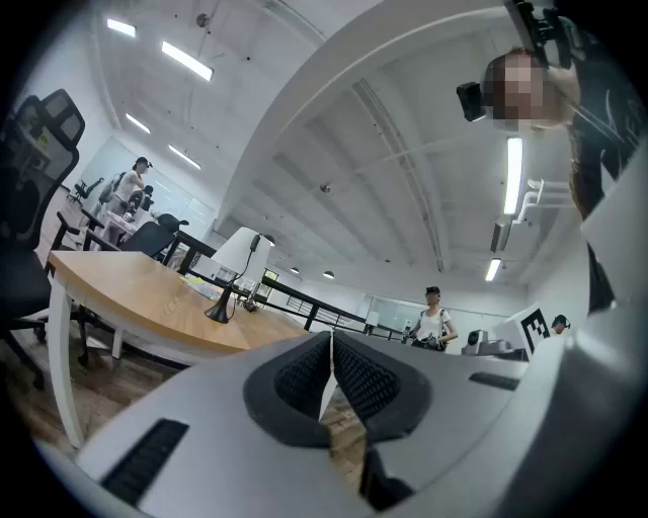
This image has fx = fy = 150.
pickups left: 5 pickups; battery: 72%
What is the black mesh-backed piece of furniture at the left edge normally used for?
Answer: Sitting on, such as at a desk.
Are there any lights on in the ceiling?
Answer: Yes, several are on.
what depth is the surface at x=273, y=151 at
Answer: About 2.94 m
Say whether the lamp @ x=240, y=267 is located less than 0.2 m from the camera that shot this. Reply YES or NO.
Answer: NO
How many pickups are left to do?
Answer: There are 5 pickups left to do.
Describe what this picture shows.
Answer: A fisheye view past a gripper's black textured fingers shows a bright white room with a wooden-topped table, a lamp, office chairs and several people.
